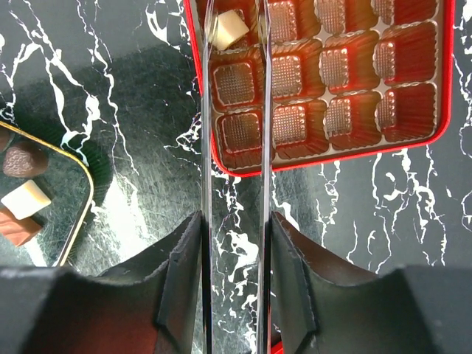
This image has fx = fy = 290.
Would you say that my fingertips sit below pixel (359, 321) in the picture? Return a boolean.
False.

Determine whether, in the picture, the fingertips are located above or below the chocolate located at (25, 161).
In the picture, the fingertips are below the chocolate located at (25, 161).

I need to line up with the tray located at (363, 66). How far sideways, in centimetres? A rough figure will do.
Maybe 10 cm to the right.

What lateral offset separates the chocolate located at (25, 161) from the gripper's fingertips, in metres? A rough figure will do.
For the chocolate located at (25, 161): 0.18 m to the left.

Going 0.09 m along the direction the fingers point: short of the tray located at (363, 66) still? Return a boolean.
true

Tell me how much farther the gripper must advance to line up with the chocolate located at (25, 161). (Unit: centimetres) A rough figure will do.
8 cm from the fingertips.

